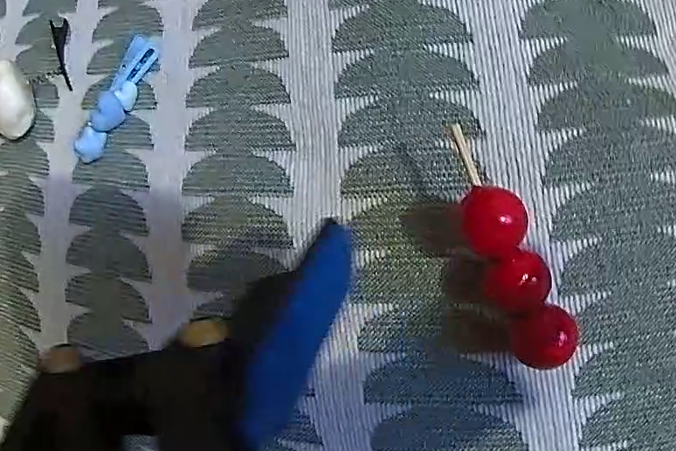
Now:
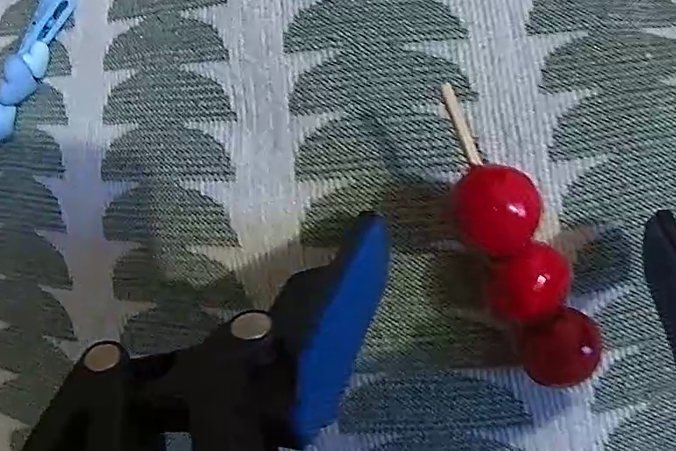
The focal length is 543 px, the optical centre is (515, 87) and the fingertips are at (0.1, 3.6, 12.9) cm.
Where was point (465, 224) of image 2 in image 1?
[469, 234]
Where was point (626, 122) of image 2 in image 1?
[606, 156]
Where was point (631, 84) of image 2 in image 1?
[612, 125]
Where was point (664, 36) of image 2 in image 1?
[643, 84]
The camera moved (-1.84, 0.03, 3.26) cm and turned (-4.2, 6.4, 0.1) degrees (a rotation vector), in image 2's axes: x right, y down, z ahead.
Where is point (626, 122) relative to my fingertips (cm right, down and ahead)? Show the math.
In image 1: (606, 156)
Lens distortion: small
Without the rotation = (606, 156) rotated by (4.2, -6.4, -0.1) degrees = (544, 115)
Shift in x = 544 - 626 = -82 px
Pixels from centre = 544 - 515 = 29 px
Depth = (focal length · move right - pixels from centre · move ahead) / shift = (543 · (-1.84) - 29 · 3.26) / (-82) = (-999.12 - 94.54) / (-82) = -1093.66 / (-82) = 13.3 cm
Right of the camera = (x - centre x) · depth / focal length = (626 - 515) · 13.3 / 543 = 2.7 cm
Down from the camera = (y - centre y) · depth / focal length = (122 - 87) · 13.3 / 543 = 0.9 cm
From the fingertips = (right, down, depth) - fingertips = (2.7, 0.9, 13.3) - (0.1, 3.6, 12.9) = (2.6, -2.7, 0.4) cm
Between the fingers? no
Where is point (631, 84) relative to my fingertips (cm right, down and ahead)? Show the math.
In image 1: (612, 125)
Lens distortion: small
Without the rotation = (612, 125) rotated by (4.2, -6.4, -0.1) degrees = (550, 85)
Shift in x = 550 - 631 = -81 px
Pixels from centre = 550 - 515 = 35 px
Depth = (focal length · move right - pixels from centre · move ahead) / shift = (543 · (-1.84) - 35 · 3.26) / (-81) = (-999.12 - 114.1) / (-81) = -1113.22 / (-81) = 13.7 cm
Right of the camera = (x - centre x) · depth / focal length = (631 - 515) · 13.7 / 543 = 2.9 cm
Down from the camera = (y - centre y) · depth / focal length = (84 - 87) · 13.7 / 543 = -0.1 cm
From the fingertips = (right, down, depth) - fingertips = (2.9, -0.1, 13.7) - (0.1, 3.6, 12.9) = (2.8, -3.7, 0.8) cm
Between the fingers? no
